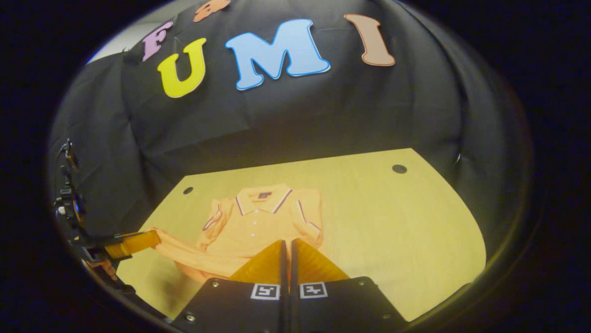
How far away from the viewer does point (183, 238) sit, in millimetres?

313

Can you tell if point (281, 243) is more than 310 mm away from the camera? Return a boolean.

false

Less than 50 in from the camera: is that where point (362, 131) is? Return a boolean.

true

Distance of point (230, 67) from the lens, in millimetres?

452

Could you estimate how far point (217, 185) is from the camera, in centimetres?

53.0

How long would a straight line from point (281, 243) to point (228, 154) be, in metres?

0.592

